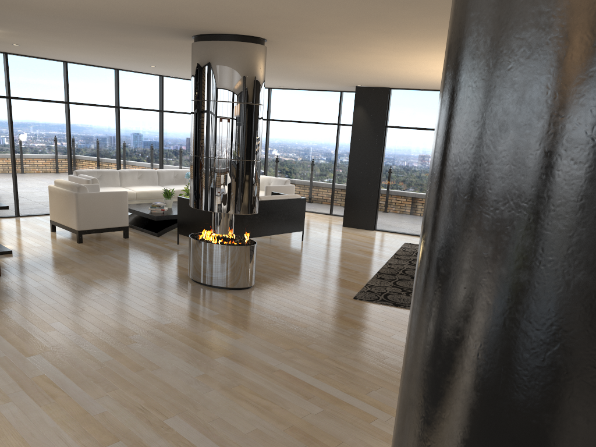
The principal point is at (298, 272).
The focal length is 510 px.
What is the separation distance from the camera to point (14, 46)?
7.62 meters

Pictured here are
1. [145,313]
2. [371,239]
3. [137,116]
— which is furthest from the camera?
[137,116]

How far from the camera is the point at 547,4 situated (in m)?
0.82

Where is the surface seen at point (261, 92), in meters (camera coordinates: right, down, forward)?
(-0.39, -1.93, 5.49)

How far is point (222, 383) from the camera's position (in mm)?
3805

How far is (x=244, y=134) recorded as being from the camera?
5.50 m

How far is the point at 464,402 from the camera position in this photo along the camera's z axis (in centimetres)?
102

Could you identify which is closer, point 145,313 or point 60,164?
point 145,313

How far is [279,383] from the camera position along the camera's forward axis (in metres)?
3.86

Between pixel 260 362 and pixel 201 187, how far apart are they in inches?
96.3

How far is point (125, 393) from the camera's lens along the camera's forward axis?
357 centimetres

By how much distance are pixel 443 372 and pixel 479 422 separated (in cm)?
12

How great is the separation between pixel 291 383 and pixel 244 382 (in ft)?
1.15

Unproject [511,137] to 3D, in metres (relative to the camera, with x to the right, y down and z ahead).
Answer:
(0.37, -0.23, 0.88)

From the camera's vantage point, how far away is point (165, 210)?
28.2ft

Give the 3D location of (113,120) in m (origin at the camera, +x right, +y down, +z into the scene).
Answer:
(-3.62, -3.00, 10.10)

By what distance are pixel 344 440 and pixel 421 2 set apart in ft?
9.69

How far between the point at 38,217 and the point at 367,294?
6.48m

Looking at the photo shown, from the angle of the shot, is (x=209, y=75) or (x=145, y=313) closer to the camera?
(x=145, y=313)

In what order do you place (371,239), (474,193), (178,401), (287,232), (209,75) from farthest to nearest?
(371,239)
(287,232)
(209,75)
(178,401)
(474,193)

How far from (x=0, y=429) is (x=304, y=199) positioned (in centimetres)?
633

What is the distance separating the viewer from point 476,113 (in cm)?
92

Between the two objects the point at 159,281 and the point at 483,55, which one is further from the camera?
the point at 159,281
